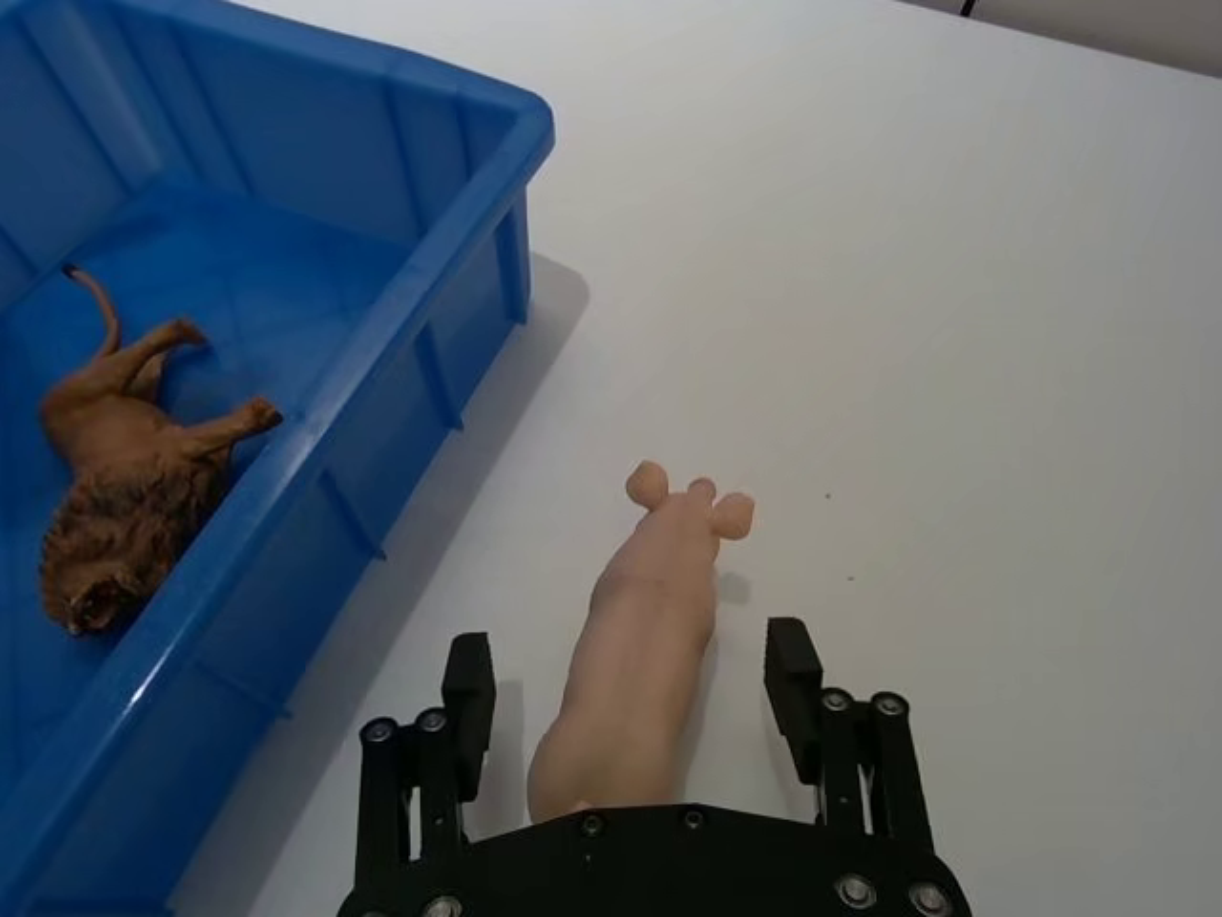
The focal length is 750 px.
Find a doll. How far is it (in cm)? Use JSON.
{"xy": [642, 639], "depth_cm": 15.4}
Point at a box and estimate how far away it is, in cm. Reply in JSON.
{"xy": [514, 125], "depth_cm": 21.0}
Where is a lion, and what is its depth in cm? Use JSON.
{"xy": [123, 505], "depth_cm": 18.6}
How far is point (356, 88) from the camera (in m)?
0.222
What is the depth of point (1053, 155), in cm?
32.0
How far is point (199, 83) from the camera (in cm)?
24.4
